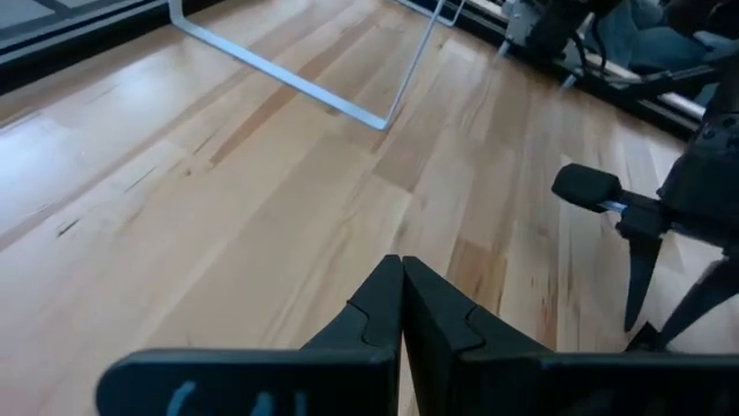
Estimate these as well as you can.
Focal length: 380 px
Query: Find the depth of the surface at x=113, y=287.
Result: 193 millimetres
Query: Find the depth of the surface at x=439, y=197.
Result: 312 millimetres
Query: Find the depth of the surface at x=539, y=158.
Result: 398 millimetres
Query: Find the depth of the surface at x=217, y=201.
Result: 245 millimetres
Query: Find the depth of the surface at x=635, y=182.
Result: 428 millimetres
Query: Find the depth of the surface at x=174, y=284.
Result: 204 millimetres
